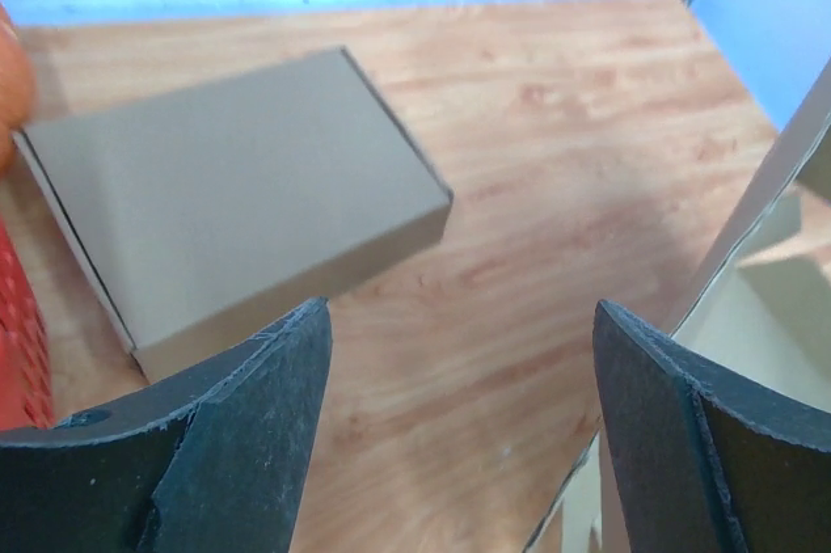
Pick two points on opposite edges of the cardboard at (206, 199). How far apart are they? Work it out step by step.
Actual size: about 26.0 cm
Edge pixels: (80, 261), (390, 111)
Apparent size = sqrt((390 - 80)^2 + (261 - 111)^2) = 344 px
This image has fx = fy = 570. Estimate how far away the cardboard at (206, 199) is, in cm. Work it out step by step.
Distance from the camera = focal length * actual size / apparent size = 570 * 26.0 / 344 = 43.1 cm
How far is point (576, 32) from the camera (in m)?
0.75
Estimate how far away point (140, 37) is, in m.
0.53
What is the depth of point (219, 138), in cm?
43.4
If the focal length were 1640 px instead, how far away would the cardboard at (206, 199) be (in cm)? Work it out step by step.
Distance from the camera = focal length * actual size / apparent size = 1640 * 26.0 / 344 = 124.0 cm
